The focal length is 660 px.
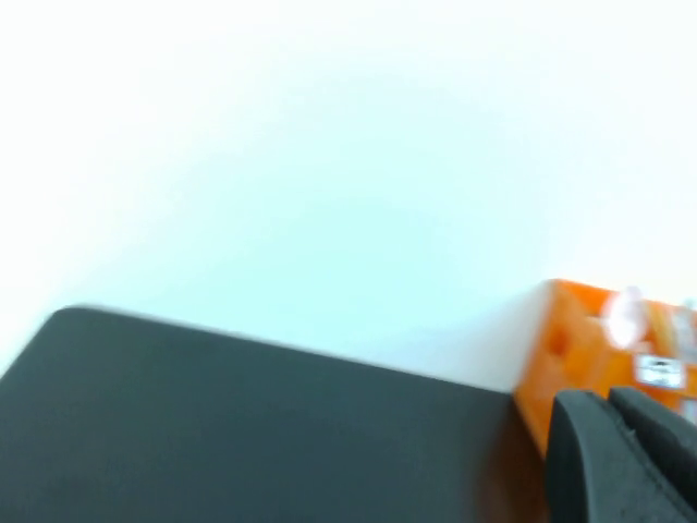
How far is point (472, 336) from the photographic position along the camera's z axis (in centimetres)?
65.8

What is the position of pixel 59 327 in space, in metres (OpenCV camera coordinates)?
(-0.249, 0.050, 0.579)

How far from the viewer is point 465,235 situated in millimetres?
615

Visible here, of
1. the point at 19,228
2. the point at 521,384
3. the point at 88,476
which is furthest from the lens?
the point at 521,384

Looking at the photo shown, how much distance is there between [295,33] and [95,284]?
293 millimetres

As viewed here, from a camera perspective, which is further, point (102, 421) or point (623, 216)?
point (623, 216)

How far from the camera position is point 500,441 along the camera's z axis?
595mm

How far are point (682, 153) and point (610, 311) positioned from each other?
0.506 feet

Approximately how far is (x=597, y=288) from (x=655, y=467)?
1.941 ft

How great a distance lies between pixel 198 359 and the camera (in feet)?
1.934

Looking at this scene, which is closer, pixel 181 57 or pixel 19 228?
pixel 181 57

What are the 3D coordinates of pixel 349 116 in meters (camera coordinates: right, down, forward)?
(0.004, -0.132, 0.562)

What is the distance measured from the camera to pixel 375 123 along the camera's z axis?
566mm

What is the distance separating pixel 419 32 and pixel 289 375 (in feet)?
1.040

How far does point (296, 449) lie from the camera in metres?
0.508

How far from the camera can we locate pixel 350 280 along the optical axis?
63.0cm

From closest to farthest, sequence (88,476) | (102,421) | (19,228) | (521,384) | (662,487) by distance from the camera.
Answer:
(662,487) < (88,476) < (102,421) < (19,228) < (521,384)

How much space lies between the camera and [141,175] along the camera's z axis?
57.5 centimetres

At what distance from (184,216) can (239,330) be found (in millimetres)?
127

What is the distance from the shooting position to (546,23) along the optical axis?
0.538 meters

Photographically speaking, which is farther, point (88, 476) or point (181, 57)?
point (181, 57)

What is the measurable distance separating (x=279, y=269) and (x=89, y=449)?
0.779ft

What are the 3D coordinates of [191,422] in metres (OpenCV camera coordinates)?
(-0.117, 0.116, 0.506)
